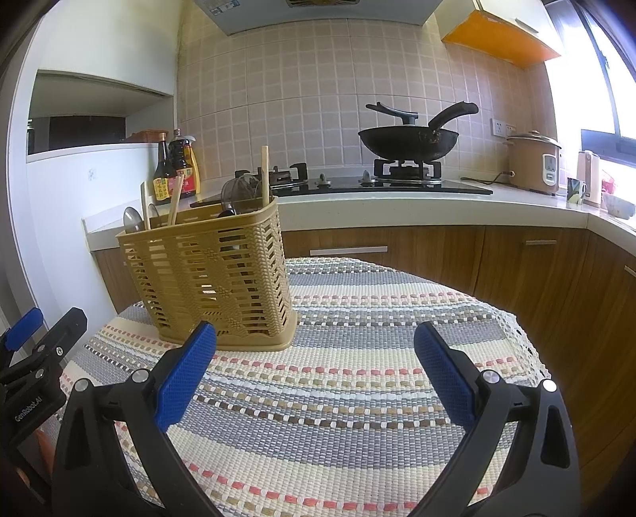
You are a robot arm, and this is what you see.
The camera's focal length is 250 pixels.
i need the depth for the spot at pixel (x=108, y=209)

0.543 meters.

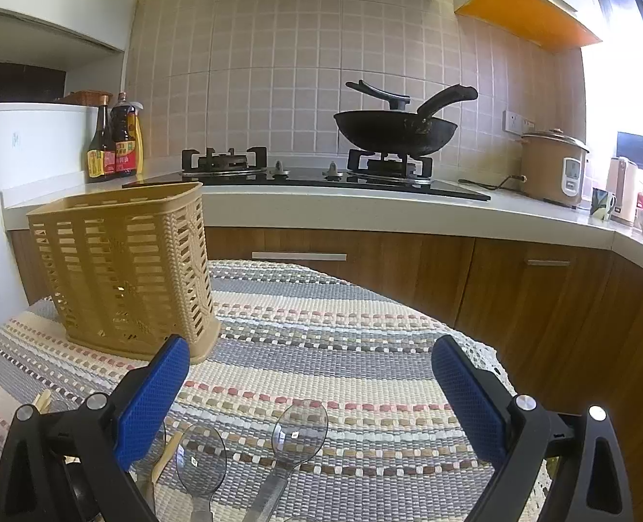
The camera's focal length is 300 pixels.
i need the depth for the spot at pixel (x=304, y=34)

0.804 meters.

